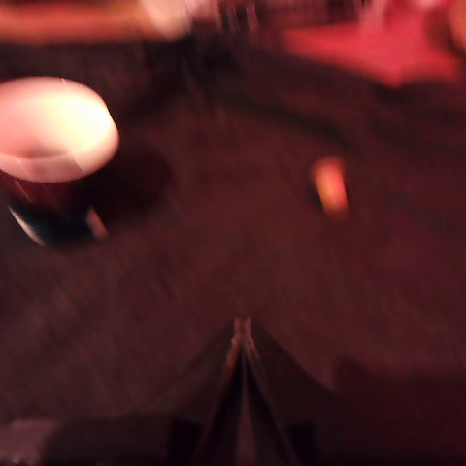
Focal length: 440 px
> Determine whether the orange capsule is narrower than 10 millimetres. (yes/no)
no
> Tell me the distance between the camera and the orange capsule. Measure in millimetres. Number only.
368
